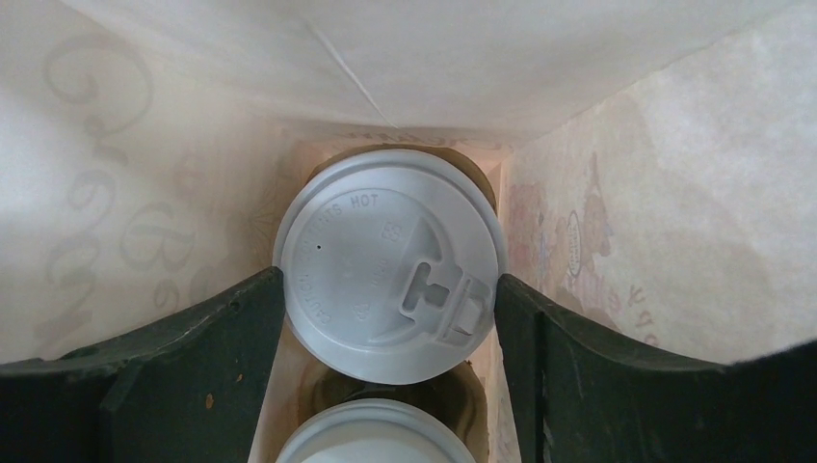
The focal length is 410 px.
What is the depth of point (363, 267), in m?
0.145
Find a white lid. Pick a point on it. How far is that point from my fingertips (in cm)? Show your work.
Where the fingertips would meet: pixel (387, 279), depth ≈ 14.9 cm
White lid: pixel (389, 258), depth ≈ 14.5 cm
Ahead = object depth - fingertip depth = 14.5 - 14.9 = -0.4 cm
Right of the fingertips ≈ 0.1 cm
Down from the fingertips ≈ -0.8 cm
Straight-line distance = √(ahead² + right² + down²) = √((-0.4)² + 0.1² + (-0.8)²) = 0.9 cm
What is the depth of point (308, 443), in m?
0.144
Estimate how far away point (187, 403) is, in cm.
8.4
